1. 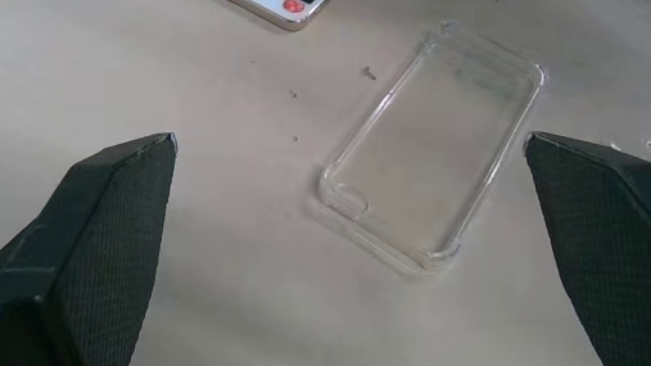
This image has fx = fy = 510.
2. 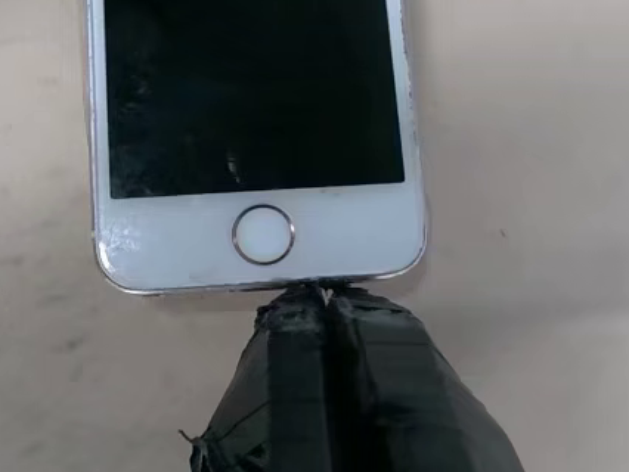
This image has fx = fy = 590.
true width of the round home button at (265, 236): 1.0 cm
